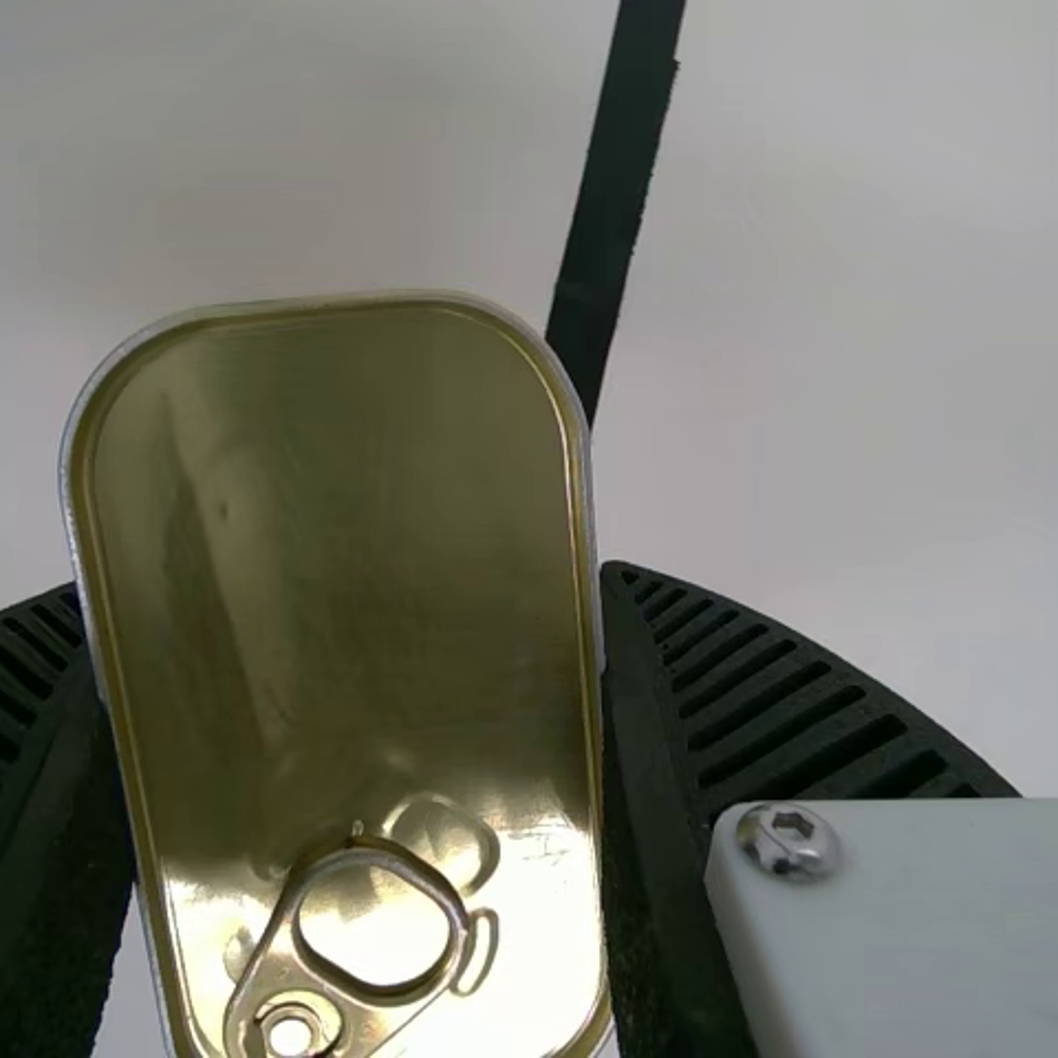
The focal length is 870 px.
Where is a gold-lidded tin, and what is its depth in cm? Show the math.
Position in the image: (331, 516)
Edges: (107, 698), (597, 667)
Span in the image = √((597 - 107)² + (698 - 667)²) = 491 px
Actual span ≈ 5.2 cm
Distance from the camera = focal length × actual span / span in the image = 870 × 5.2 / 491 = 9.2 cm
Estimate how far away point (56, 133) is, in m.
0.219
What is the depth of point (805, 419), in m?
0.245
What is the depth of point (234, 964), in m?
0.094
